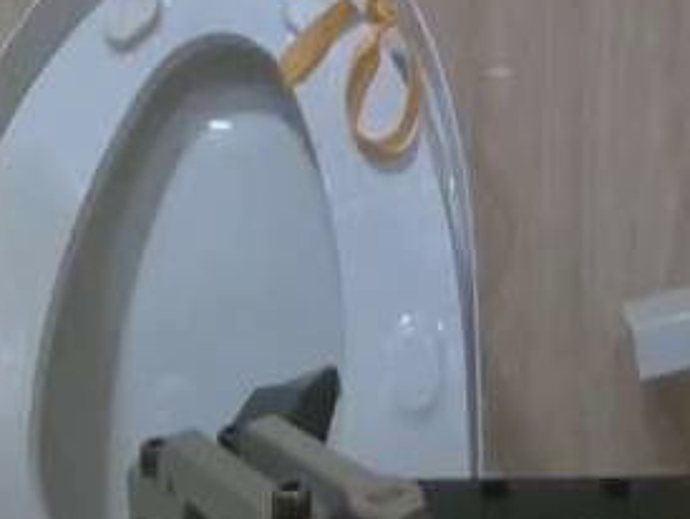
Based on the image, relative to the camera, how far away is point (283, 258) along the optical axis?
2.063 ft

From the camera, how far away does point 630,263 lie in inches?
31.57

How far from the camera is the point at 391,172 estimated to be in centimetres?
56.4

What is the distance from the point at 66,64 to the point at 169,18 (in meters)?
0.078

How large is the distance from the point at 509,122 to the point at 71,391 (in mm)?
448

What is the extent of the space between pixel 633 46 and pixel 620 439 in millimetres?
305

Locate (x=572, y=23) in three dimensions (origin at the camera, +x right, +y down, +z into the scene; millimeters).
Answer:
(238, -185, 814)

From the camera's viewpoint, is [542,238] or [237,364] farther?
[542,238]

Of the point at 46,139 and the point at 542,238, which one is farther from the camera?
the point at 542,238

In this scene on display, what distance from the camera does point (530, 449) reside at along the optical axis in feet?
2.717

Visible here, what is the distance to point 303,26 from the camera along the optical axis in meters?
0.595

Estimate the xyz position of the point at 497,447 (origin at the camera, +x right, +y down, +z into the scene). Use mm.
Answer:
(158, 144, 839)

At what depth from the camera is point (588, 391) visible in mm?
813

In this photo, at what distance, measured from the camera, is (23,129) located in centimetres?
62.7

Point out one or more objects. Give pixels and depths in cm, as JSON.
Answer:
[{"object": "lid", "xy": [197, 280], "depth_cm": 64.0}]

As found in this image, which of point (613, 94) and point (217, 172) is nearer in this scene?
point (217, 172)

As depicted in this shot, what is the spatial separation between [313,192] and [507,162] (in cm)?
28.0

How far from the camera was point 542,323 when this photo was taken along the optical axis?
32.38 inches
